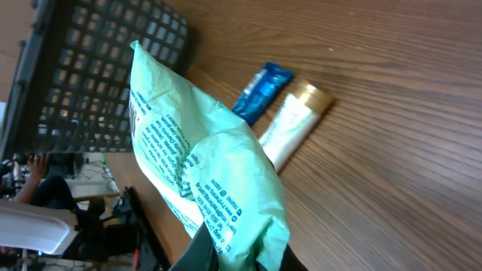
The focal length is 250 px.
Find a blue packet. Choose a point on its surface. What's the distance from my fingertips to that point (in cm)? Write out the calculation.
Where the fingertips would meet: at (238, 224), depth ≈ 9.5 cm
Blue packet: at (272, 78), depth ≈ 36.6 cm
Ahead = object depth − fingertip depth = 36.6 − 9.5 = 27.1 cm
Right of the fingertips ≈ 5.0 cm
Down from the fingertips ≈ -11.8 cm
Total distance = √(ahead² + right² + down²) = √(27.1² + 5.0² + (-11.8)²) = 30.0 cm
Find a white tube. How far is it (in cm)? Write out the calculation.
Position in the image: (305, 105)
Edges: (277, 114), (305, 135)
Size in pixels = √((305 − 277)² + (135 − 114)²) = 35 px
Actual size ≈ 4.6 cm
Depth = focal length × actual size ÷ size in pixels = 250 × 4.6 ÷ 35 = 32.9 cm
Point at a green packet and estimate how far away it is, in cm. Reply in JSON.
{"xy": [205, 164], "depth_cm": 8.9}
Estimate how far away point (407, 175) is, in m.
0.25
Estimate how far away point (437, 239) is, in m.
0.23
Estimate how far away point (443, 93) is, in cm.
24.4
